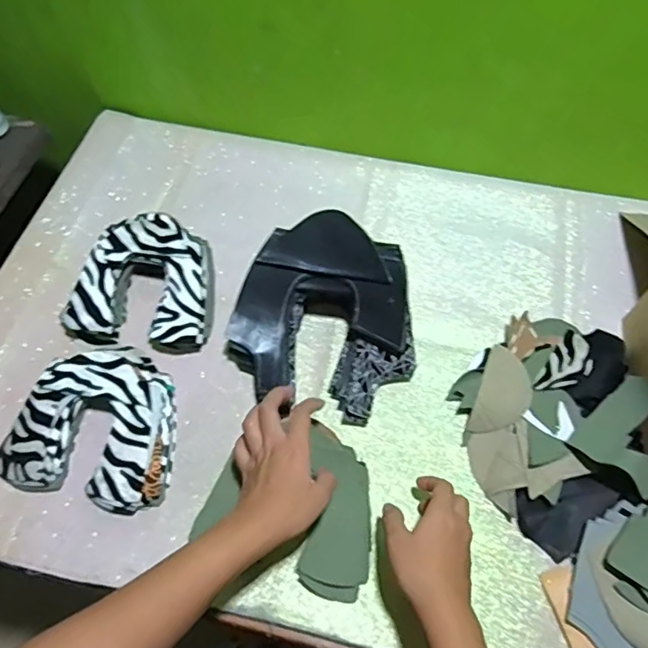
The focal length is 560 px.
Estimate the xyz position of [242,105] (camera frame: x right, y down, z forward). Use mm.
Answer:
(-113, -302, 769)

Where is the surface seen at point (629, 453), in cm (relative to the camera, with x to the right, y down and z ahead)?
(28.3, 12.0, 51.4)

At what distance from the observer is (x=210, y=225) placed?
0.755 metres

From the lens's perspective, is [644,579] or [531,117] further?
[531,117]

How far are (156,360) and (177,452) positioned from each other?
0.117 metres

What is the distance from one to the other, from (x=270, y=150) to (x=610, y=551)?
0.634 metres

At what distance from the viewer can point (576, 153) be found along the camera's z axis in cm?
71.9

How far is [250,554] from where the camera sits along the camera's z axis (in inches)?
16.68

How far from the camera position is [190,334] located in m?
0.620

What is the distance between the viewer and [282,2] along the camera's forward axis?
0.620m

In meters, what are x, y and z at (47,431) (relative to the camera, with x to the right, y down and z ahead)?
(-0.282, 0.109, 0.565)

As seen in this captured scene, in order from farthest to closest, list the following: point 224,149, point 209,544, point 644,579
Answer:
point 224,149 → point 644,579 → point 209,544

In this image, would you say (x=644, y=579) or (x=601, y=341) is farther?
(x=601, y=341)

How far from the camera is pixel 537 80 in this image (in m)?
0.679

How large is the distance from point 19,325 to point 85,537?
0.887 ft

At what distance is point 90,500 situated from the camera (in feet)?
1.805

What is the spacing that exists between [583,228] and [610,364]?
0.675 ft

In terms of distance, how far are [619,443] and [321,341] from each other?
1.058 ft

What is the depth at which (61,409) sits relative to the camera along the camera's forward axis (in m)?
0.572

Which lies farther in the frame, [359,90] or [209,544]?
[359,90]

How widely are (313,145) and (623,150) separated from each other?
403mm

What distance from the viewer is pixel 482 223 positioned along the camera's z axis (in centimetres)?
72.5

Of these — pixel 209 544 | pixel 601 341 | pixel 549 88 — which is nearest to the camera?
pixel 209 544
